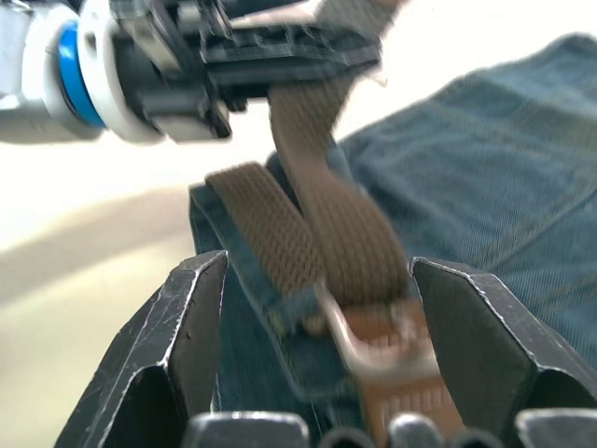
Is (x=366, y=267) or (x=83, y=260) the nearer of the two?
(x=366, y=267)

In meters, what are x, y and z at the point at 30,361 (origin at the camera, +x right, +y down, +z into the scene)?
(-0.139, 0.072, 0.187)

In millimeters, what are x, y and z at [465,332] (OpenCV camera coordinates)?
(35, 23, 76)

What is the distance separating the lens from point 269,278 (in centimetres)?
16.9

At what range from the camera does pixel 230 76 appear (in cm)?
16.0

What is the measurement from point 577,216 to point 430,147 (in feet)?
0.33

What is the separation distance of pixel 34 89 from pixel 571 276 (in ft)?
0.85

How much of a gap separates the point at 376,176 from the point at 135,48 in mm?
156

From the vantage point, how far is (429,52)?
44.4 cm

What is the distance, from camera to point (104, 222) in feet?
0.86

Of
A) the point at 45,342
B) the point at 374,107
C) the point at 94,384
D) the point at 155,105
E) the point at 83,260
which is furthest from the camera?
the point at 374,107

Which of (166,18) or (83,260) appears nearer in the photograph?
(166,18)

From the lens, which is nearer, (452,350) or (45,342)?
(452,350)

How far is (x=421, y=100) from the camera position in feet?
1.08

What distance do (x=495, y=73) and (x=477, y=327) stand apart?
1.184ft

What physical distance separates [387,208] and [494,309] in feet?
0.52

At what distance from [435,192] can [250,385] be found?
0.15 m

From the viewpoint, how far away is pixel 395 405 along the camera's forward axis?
109 mm

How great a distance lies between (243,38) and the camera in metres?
0.16

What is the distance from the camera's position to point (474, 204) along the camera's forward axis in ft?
0.71

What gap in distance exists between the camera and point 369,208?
0.14 metres

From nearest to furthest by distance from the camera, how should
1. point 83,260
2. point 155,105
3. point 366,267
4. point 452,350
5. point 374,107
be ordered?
1. point 452,350
2. point 366,267
3. point 155,105
4. point 83,260
5. point 374,107

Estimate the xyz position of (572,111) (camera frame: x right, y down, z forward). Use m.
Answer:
(0.211, -0.086, 0.278)
